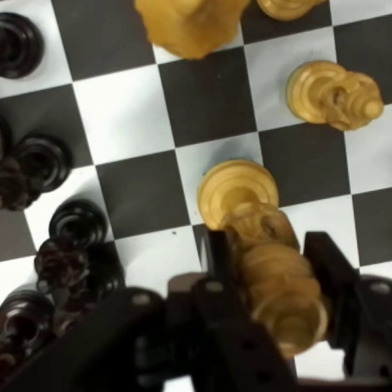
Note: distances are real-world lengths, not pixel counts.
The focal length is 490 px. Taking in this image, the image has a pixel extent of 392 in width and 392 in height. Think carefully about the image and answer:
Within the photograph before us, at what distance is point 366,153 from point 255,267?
0.113 metres

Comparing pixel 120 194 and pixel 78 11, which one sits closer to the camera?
pixel 78 11

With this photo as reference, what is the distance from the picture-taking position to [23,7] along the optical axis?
21.7cm

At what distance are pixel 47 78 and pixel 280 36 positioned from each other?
10.7 centimetres

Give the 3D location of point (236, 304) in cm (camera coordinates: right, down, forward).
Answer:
(1.0, 2.6, 11.8)

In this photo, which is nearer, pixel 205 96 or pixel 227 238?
pixel 227 238

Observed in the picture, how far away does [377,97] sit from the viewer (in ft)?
0.581

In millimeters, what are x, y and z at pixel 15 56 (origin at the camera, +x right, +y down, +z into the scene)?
(-77, -59, 209)

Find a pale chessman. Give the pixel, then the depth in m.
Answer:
(276,280), 0.141 m

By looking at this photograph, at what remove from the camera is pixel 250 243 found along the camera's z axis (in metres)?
0.167

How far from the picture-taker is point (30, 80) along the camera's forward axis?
22.5 cm

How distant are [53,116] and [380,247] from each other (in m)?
0.172

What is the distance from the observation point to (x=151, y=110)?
230 millimetres

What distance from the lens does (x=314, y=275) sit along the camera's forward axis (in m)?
0.157

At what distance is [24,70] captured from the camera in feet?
0.708

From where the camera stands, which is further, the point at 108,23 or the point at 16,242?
the point at 16,242

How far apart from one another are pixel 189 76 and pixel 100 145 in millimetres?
53

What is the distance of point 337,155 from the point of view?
237mm
